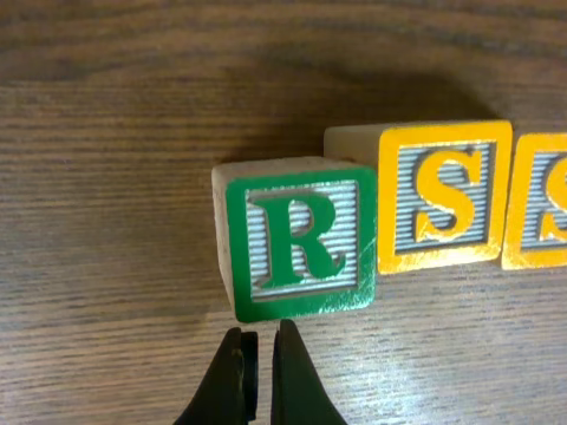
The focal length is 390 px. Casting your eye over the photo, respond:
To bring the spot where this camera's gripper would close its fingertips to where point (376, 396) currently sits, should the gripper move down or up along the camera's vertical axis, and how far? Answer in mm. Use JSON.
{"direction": "down", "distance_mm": 27}

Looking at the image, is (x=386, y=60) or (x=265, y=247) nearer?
(x=265, y=247)

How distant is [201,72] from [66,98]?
3.3 cm

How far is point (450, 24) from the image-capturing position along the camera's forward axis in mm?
108

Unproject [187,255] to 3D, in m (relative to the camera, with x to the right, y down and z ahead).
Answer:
(-0.026, 0.012, 0.103)

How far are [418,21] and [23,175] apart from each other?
0.109 m

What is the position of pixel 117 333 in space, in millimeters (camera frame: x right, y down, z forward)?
(-46, 33, 102)

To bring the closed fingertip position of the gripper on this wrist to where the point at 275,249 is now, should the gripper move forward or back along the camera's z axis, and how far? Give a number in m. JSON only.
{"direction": "back", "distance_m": 0.019}

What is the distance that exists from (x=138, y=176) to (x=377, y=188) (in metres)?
0.058

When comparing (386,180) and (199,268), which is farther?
(199,268)

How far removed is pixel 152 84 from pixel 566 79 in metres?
0.120

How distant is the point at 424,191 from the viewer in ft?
0.268

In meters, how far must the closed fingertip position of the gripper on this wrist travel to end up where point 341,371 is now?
0.043

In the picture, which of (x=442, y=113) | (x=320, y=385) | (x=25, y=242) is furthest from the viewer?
(x=442, y=113)

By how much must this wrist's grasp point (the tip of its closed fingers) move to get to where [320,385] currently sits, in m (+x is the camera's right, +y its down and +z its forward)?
(0.016, -0.003, -0.025)

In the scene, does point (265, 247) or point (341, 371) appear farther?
point (341, 371)

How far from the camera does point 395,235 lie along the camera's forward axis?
0.270 feet

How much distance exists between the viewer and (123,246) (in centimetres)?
9.8

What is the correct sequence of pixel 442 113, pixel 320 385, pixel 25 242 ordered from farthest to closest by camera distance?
1. pixel 442 113
2. pixel 25 242
3. pixel 320 385

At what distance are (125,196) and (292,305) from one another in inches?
2.00

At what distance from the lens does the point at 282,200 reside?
7.4 cm

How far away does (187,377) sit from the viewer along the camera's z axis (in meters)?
0.110

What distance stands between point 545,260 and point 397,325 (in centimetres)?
4.7

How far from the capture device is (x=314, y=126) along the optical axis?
10.4 centimetres

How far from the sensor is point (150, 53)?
0.295ft

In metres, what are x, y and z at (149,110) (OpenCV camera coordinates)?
(-0.033, -0.025, 0.092)

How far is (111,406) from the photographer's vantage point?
10.6cm
